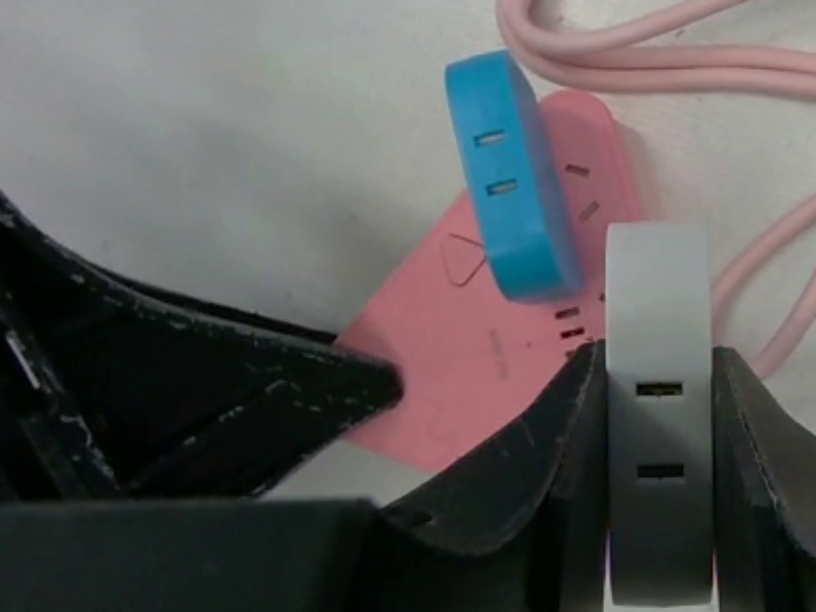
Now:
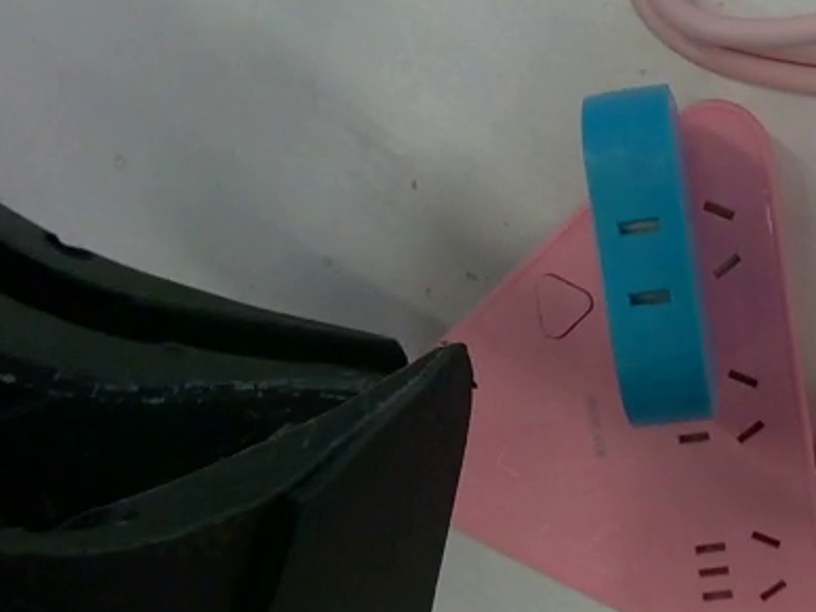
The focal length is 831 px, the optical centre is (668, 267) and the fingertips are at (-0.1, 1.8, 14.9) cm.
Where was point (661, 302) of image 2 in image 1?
[511, 190]
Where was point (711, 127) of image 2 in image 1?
[565, 107]
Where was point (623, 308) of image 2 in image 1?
[483, 199]
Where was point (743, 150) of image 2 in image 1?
[591, 123]
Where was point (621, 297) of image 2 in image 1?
[481, 191]
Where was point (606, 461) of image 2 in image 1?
[509, 380]
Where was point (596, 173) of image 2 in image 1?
[457, 110]
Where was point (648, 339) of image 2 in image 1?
[506, 223]
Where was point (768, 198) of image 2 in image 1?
[616, 160]
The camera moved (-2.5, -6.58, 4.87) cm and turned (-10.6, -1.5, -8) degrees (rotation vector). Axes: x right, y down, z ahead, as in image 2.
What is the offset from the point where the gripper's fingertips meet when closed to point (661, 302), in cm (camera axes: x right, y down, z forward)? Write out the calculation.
Match in image 1: (511, 190)
Lens distortion: small
Corrected for the turn = (511, 190) rotated by (10.6, 1.5, 8) degrees = (552, 11)
Disparity in y = 11 - 302 = -291 px
Pixels from centre = 11 - 267 = -256 px
Depth = (focal length × move down - pixels from centre × move ahead) / disparity = (831 × (-6.58) - (-256) × 4.87) / (-291) = (-5467.98 - (-1246.72)) / (-291) = -4221.26 / (-291) = 14.5 cm
Right of the camera = (x - centre x) × depth / focal length = (661 - 668) × 14.5 / 831 = -0.1 cm
Down from the camera = (y - centre y) × depth / focal length = (302 - 267) × 14.5 / 831 = 0.6 cm
Offset = (right, down, depth) - fingertips = (-0.1, 0.6, 14.5) - (-0.1, 1.8, 14.9) = (0.0, -1.2, -0.4) cm
Would the fingertips close on that exact spot? maybe
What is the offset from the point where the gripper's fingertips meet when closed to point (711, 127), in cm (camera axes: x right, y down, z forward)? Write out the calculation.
Match in image 1: (565, 107)
Lens distortion: small
Corrected for the turn = (565, 107) rotated by (10.6, 1.5, 8) degrees = (617, -71)
Disparity in y = -71 - 127 = -198 px
Pixels from centre = -71 - 267 = -338 px
Depth = (focal length × move down - pixels from centre × move ahead) / disparity = (831 × (-6.58) - (-338) × 4.87) / (-198) = (-5467.98 - (-1646.06)) / (-198) = -3821.92 / (-198) = 19.3 cm
Right of the camera = (x - centre x) × depth / focal length = (711 - 668) × 19.3 / 831 = 1.0 cm
Down from the camera = (y - centre y) × depth / focal length = (127 - 267) × 19.3 / 831 = -3.3 cm
Offset = (right, down, depth) - fingertips = (1.0, -3.3, 19.3) - (-0.1, 1.8, 14.9) = (1.1, -5.1, 4.4) cm
Would the fingertips close on that exact spot? no
